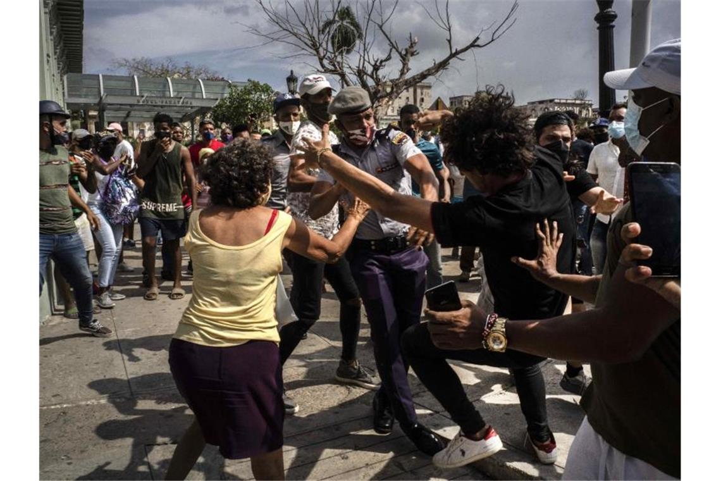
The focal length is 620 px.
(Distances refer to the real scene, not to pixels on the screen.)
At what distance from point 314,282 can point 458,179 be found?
16.7ft

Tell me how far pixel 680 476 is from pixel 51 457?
10.6 ft

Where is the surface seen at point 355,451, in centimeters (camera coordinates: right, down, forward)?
(-3, 120, 353)

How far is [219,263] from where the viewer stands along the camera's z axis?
8.62 feet

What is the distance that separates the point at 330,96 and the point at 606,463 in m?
3.24

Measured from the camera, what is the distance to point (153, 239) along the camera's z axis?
714 centimetres

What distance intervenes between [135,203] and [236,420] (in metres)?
5.29

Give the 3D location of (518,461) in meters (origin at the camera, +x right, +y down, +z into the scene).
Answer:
(0.84, 1.18, 3.30)

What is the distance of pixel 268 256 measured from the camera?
2670mm

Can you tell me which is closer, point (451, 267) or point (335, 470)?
point (335, 470)

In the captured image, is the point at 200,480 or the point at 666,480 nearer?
the point at 666,480

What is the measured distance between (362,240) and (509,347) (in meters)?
1.86

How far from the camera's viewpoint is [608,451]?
1.82m

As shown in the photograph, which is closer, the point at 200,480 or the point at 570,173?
the point at 200,480

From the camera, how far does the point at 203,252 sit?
8.71 feet

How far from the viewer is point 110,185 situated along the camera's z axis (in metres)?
7.08

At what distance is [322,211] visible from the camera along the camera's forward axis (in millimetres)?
3670

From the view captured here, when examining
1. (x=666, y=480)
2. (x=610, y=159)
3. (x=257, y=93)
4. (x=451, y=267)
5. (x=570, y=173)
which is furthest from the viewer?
(x=257, y=93)

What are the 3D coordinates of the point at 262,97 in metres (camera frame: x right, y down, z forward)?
(-5.78, -8.42, 36.44)

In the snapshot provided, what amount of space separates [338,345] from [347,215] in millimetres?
2320

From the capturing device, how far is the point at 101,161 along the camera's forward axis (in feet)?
24.4

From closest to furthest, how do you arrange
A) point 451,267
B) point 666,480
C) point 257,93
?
point 666,480
point 451,267
point 257,93

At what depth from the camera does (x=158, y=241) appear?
894cm
